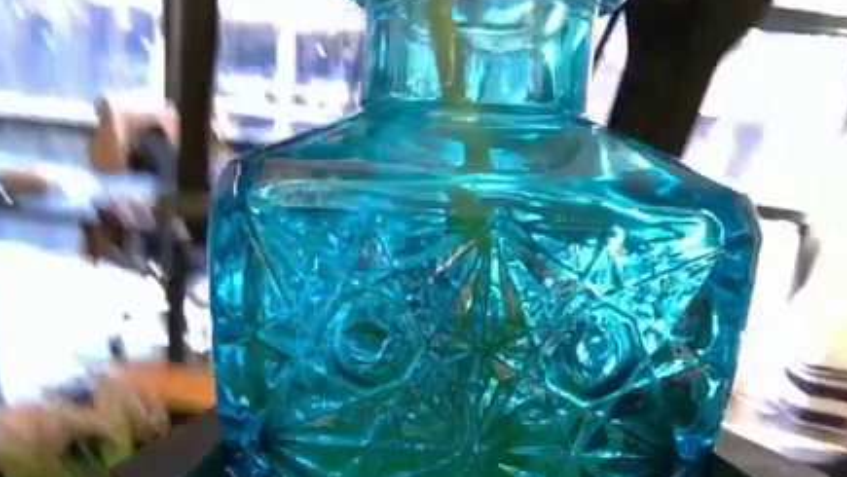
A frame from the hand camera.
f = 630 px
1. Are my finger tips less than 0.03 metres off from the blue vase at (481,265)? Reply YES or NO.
NO
